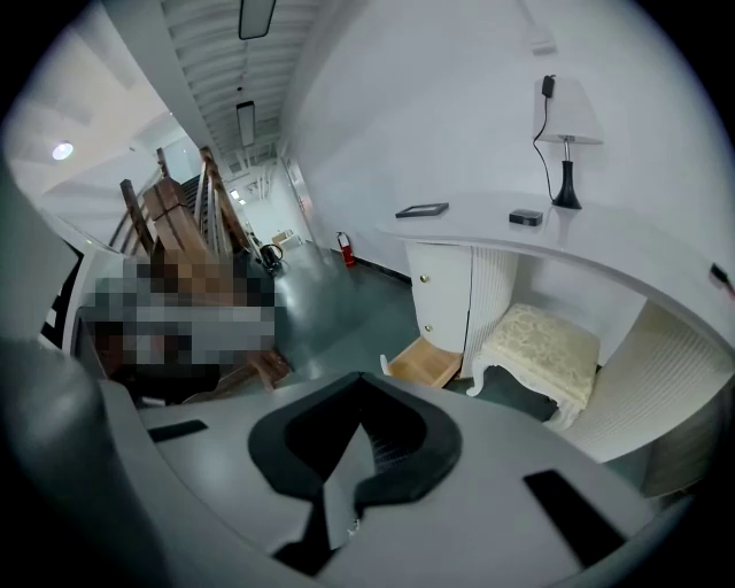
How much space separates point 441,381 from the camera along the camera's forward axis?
27.46 inches

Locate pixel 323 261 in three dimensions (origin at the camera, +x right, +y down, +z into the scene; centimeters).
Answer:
(-72.9, -52.3, 308.2)

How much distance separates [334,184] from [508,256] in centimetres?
202.6

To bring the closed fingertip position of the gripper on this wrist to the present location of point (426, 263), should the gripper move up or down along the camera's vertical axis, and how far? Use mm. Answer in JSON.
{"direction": "up", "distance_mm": 133}

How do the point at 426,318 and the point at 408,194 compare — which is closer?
the point at 426,318

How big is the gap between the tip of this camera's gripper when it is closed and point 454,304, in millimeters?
509

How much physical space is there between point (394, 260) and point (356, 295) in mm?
525

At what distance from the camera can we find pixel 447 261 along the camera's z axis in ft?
1.470

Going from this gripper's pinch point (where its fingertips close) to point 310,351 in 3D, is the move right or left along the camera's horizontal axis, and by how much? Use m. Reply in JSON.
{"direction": "left", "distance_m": 0.404}

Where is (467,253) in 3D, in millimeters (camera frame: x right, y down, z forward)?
(271, -96, 407)

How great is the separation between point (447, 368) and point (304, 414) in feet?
2.850

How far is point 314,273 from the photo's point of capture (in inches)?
106.68

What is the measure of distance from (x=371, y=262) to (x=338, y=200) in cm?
89.1

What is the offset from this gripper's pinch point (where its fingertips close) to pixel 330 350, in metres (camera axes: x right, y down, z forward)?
(-0.240, 0.397, 1.132)

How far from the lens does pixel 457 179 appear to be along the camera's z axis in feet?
2.362

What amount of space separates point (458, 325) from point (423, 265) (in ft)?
0.830

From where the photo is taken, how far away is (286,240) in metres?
4.263

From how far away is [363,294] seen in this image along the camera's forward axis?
1.768 metres

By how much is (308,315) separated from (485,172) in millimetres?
1784

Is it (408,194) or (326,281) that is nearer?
(408,194)

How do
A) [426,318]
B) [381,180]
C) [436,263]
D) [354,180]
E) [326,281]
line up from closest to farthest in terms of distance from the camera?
[436,263], [426,318], [381,180], [354,180], [326,281]

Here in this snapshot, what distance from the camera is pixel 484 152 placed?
0.534m

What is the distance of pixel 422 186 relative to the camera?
36.78 inches

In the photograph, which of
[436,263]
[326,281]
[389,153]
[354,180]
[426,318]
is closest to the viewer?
[436,263]

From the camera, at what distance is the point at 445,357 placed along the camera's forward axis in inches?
31.59

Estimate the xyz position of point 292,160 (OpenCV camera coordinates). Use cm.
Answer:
(-138.9, -253.7, 279.4)
